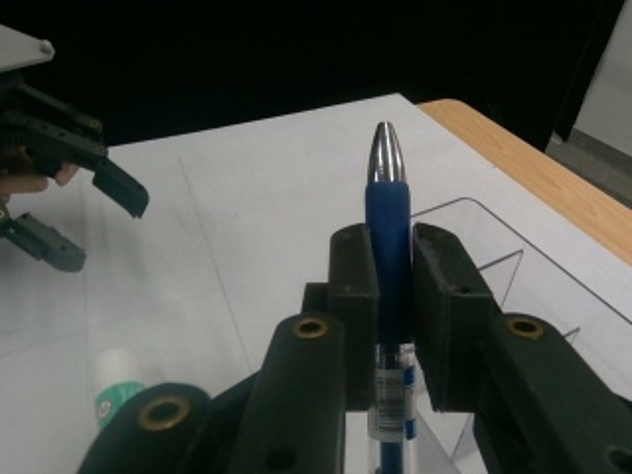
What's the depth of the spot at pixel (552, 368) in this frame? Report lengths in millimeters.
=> Approximately 59 millimeters.
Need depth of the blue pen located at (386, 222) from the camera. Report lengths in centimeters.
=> Roughly 9.3 centimeters from the viewpoint.
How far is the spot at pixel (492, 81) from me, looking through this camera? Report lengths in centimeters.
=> I'd estimate 132.1 centimeters.
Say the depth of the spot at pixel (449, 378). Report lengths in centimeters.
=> About 7.5 centimeters.
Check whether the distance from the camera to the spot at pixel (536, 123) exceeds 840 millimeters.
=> yes
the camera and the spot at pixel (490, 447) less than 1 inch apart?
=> no
